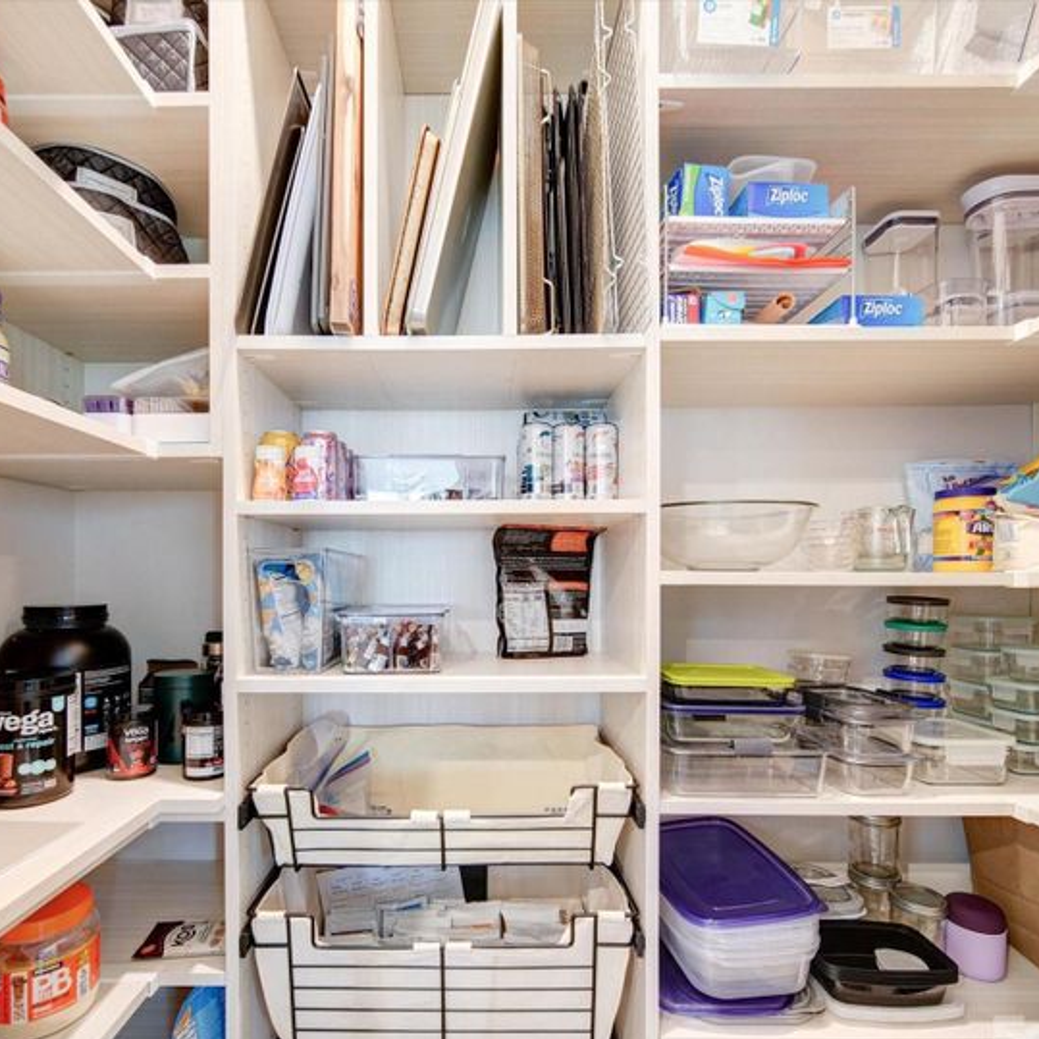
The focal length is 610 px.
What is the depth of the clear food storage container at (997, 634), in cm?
128.3
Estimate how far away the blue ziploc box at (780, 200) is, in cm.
101.4
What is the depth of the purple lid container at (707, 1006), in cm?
101.5
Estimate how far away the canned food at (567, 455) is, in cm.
106.9
